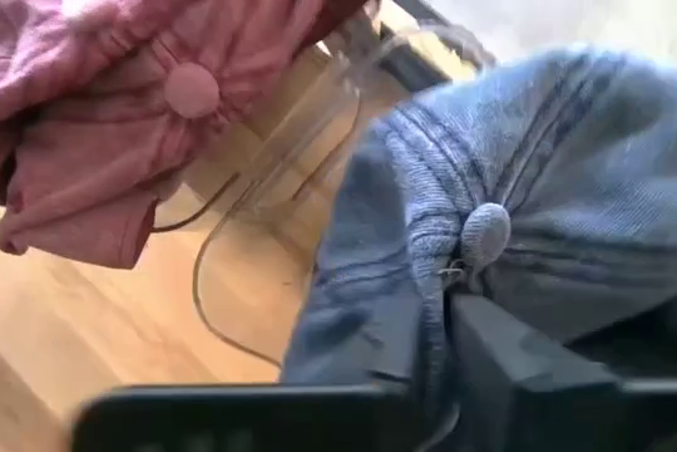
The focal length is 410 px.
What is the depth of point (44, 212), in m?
0.137
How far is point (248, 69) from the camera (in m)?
0.144
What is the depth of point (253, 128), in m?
0.289
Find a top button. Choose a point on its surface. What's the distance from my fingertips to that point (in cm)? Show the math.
Where the fingertips would meet: at (439, 297), depth ≈ 10.9 cm
Top button: at (189, 87), depth ≈ 13.7 cm
Ahead = object depth - fingertip depth = 13.7 - 10.9 = 2.8 cm
Right of the fingertips ≈ -8.2 cm
Down from the fingertips ≈ -6.6 cm
Distance = sqrt(ahead^2 + right^2 + down^2) = sqrt(2.8^2 + (-8.2)^2 + (-6.6)^2) = 10.9 cm
